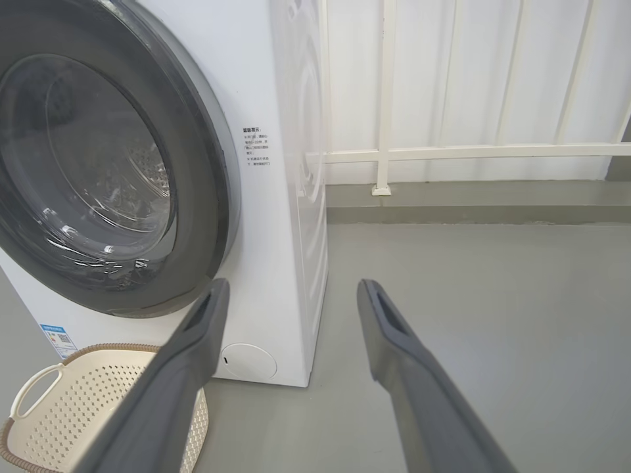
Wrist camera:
Input: Tell me if the white railing at 487,153 is beyond 2000 millimetres from the camera.
[A] Yes [B] No
Output: [B] No
Input: Tell me if the surface at 338,175 is beyond 700 millimetres from the camera.
[A] Yes [B] No
Output: [A] Yes
Input: Tell me if the surface at 210,60 is beyond 100 millimetres from the camera.
[A] No [B] Yes
Output: [B] Yes
Input: Tell me if the surface at 532,371 is beyond 820 millimetres from the camera.
[A] No [B] Yes
Output: [A] No
Input: Tell me if the surface at 38,435 is beyond 300 millimetres from the camera.
[A] No [B] Yes
Output: [B] Yes
Input: Tell me if the surface at 610,60 is beyond 2000 millimetres from the camera.
[A] Yes [B] No
Output: [B] No
Input: Of the two, the surface at 250,292 and the surface at 524,142, which is closest to the camera?
[A] the surface at 250,292 [B] the surface at 524,142
Output: [A] the surface at 250,292
